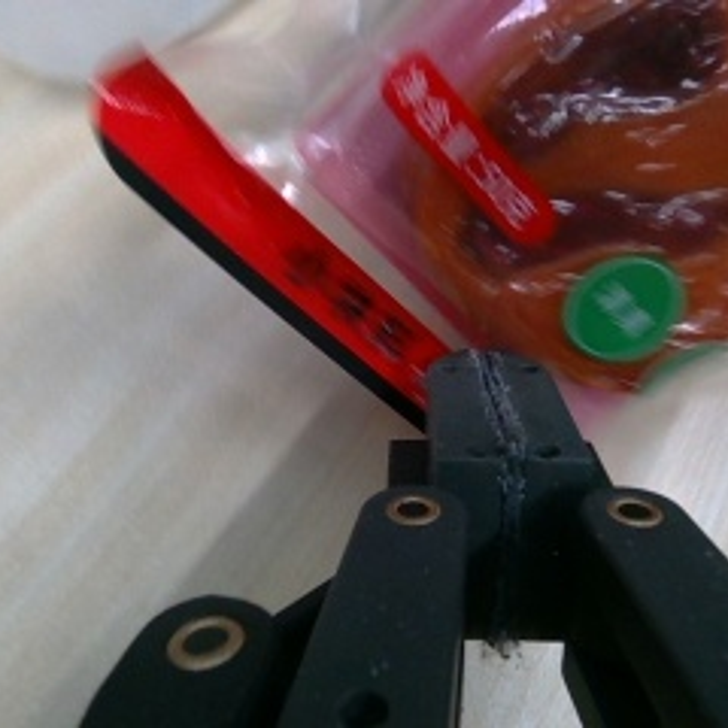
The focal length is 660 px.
Need depth of the green label seen at (623, 310) from the camera. -> 11cm
